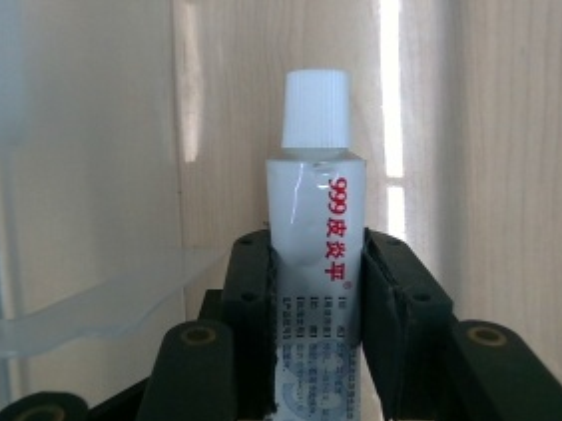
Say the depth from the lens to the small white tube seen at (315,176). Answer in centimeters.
9 cm
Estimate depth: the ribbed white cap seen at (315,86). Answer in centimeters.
9 cm
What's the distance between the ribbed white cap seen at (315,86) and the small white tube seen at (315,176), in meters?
0.02 m
